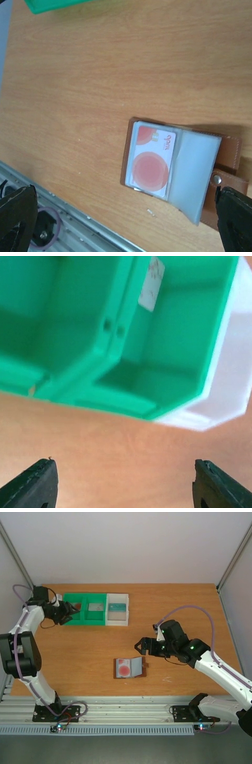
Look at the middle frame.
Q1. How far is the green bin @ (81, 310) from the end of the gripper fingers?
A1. ~105 millimeters

